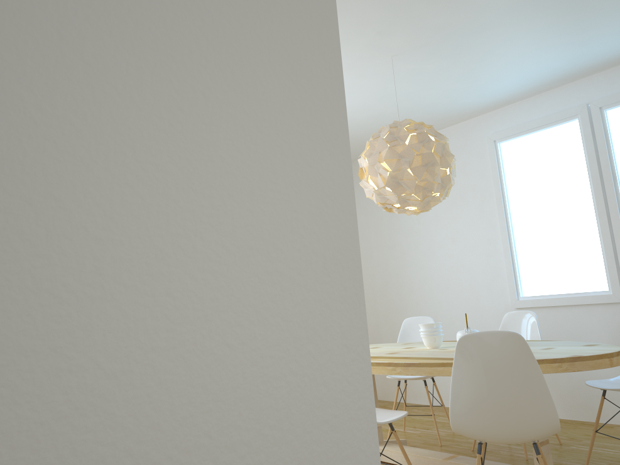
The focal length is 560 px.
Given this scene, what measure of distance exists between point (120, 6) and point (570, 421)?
4957mm

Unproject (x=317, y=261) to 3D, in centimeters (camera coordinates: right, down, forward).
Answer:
(1, 2, 40)

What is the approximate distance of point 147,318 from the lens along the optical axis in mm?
313

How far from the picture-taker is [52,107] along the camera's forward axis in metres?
0.30

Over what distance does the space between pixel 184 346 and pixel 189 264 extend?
0.16 ft

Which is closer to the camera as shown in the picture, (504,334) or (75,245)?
(75,245)

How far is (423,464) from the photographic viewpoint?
3.51 m

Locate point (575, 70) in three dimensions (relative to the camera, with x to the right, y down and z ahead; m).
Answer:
(2.08, -1.27, 4.29)

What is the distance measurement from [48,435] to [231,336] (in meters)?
0.11

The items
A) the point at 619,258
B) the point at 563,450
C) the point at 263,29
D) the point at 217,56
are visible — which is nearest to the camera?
the point at 217,56

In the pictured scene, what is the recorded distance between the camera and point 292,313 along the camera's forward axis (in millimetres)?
376

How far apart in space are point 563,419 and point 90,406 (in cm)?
501

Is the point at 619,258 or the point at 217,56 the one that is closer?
the point at 217,56

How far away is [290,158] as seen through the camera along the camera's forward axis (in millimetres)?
395

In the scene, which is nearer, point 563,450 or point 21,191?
point 21,191

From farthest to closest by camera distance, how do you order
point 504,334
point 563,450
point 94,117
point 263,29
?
point 563,450 > point 504,334 > point 263,29 > point 94,117

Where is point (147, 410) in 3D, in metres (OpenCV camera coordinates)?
(-0.09, 0.10, 0.31)

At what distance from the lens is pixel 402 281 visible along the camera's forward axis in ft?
19.5

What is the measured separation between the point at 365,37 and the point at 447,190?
3.65ft

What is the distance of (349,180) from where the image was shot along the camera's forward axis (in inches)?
16.9

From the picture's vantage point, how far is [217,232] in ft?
1.15

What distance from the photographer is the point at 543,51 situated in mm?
3892

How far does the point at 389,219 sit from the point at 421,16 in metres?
3.08
